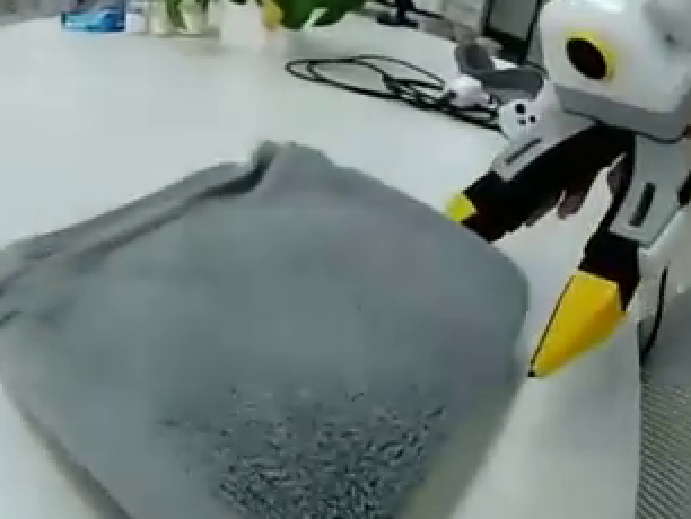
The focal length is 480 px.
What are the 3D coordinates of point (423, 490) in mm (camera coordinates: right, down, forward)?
(30, 82, 157)

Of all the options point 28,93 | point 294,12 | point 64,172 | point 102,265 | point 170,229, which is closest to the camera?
point 102,265

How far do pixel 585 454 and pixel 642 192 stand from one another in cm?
12.2

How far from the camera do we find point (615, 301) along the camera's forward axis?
172 millimetres

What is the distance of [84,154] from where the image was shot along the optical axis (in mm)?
305

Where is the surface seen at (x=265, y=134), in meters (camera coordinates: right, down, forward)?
(-0.065, -0.107, 0.393)

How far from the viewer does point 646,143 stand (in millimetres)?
199

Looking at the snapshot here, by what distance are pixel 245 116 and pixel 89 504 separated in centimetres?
37.1

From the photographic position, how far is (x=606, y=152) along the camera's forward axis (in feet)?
0.75

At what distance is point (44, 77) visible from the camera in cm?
45.9

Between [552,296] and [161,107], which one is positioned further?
[161,107]

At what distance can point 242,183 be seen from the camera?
22.5cm

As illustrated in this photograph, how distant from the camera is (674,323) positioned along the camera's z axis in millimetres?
285

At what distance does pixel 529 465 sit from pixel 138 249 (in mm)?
184

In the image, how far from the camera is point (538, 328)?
10.24 inches

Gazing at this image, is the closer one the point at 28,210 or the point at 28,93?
the point at 28,210

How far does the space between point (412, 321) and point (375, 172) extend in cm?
22.0

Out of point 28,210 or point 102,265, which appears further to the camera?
point 28,210

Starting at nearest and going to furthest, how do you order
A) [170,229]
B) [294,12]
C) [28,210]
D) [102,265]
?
[102,265], [170,229], [28,210], [294,12]

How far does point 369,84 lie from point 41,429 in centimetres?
60.8

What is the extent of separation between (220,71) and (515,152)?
1.402 ft

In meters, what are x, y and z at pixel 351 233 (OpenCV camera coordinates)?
(0.002, -0.011, 0.204)

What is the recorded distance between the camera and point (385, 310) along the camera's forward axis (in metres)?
0.17
